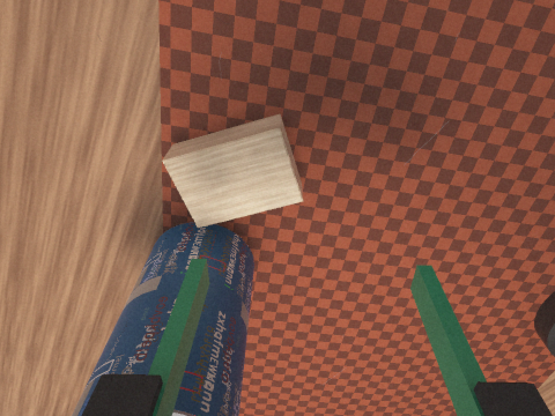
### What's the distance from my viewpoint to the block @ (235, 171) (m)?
0.185 metres.

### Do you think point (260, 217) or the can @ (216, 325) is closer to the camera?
The can @ (216, 325).

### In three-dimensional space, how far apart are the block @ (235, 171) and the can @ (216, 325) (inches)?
2.9 inches.

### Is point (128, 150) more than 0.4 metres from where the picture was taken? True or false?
False.

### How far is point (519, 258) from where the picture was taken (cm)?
24.2 centimetres.

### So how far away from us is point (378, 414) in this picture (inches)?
13.8 inches.

